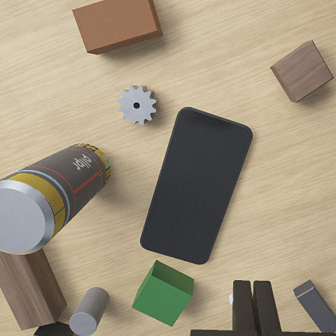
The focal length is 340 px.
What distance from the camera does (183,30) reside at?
31.4 centimetres

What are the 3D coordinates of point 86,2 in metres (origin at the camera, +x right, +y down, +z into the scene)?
(-0.073, -0.150, 0.320)

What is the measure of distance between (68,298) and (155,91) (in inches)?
10.14

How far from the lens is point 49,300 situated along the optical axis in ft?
1.247

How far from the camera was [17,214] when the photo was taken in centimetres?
23.2

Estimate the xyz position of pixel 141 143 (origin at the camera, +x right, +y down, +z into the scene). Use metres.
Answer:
(-0.026, -0.024, 0.348)

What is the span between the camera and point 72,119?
0.351m

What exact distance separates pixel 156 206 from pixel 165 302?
0.102 m

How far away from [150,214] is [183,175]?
0.180 feet

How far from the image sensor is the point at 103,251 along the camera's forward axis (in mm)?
385

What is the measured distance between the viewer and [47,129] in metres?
0.357

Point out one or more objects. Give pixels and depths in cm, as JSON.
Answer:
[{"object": "gear", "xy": [133, 106], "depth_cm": 31.8}, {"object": "phone", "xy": [195, 185], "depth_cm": 34.3}, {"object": "block", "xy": [302, 71], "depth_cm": 28.4}, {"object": "can", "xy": [40, 199], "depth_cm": 23.0}]

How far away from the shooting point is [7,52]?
0.342 meters

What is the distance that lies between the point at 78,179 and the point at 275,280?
0.795 ft

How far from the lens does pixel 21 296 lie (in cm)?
37.5
